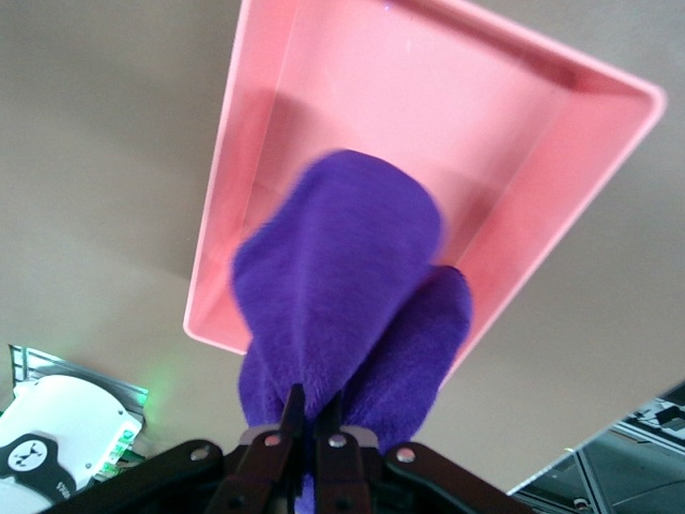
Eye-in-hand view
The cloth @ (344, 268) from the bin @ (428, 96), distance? 219 mm
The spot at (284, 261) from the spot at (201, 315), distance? 237 mm
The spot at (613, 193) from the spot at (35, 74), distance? 518 mm
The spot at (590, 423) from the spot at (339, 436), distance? 557 mm
